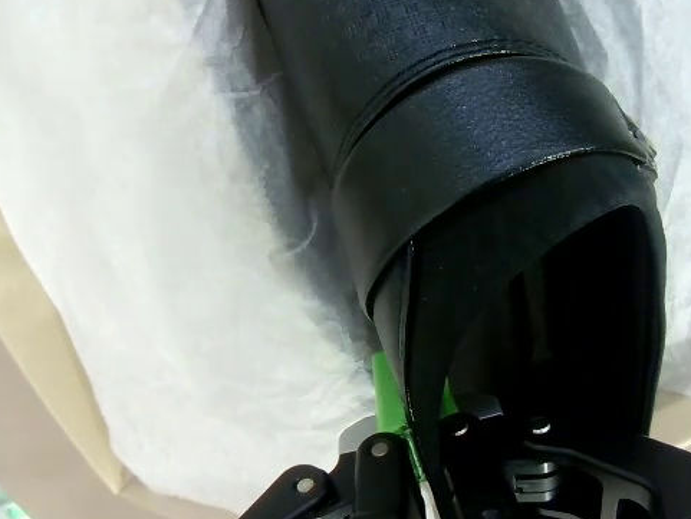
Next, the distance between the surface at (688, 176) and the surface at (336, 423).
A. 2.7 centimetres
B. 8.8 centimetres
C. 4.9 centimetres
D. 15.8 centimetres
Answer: D. 15.8 centimetres
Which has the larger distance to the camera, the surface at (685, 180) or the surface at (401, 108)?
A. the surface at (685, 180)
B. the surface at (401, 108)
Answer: A. the surface at (685, 180)
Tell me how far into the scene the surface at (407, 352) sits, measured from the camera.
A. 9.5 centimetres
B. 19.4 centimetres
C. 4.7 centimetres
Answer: A. 9.5 centimetres
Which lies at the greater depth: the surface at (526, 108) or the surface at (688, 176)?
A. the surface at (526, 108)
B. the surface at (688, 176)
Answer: B. the surface at (688, 176)
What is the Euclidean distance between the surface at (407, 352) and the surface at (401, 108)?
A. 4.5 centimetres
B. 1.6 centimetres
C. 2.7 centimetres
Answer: A. 4.5 centimetres
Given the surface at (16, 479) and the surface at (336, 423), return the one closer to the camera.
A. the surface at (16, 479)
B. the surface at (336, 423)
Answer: B. the surface at (336, 423)
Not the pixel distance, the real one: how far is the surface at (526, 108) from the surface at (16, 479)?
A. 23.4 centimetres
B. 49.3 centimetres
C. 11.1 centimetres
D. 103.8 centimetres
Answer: B. 49.3 centimetres
